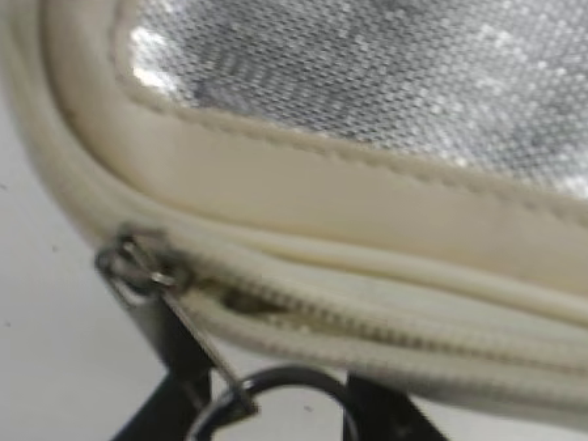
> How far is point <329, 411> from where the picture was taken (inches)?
8.5 in
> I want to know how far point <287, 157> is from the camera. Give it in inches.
3.2 in
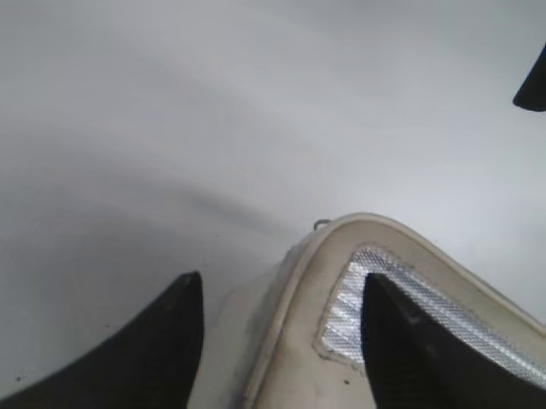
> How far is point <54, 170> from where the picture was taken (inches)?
11.4 in
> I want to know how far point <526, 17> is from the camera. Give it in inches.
19.5 in
